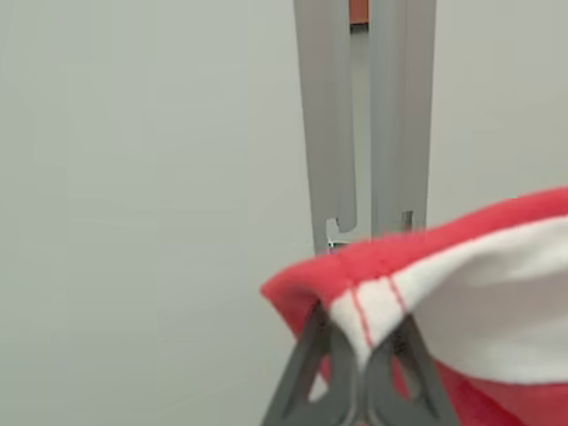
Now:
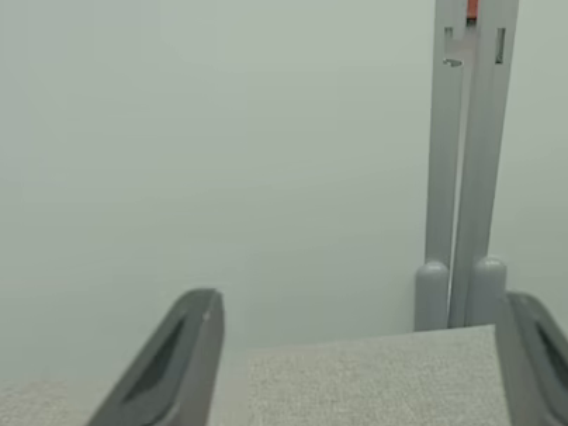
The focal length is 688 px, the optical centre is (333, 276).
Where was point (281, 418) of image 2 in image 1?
out of view
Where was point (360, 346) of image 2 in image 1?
out of view
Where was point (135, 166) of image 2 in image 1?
out of view
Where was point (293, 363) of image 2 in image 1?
out of view
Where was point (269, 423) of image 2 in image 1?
out of view
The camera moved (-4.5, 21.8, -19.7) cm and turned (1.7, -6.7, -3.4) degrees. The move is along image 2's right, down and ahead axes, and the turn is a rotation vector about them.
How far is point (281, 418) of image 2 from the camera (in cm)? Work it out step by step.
Match in image 1: out of view, so can't triangulate
Depth ≈ 41.3 cm
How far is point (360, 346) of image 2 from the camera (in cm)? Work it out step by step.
Match in image 1: out of view, so can't triangulate
Depth ≈ 48.2 cm
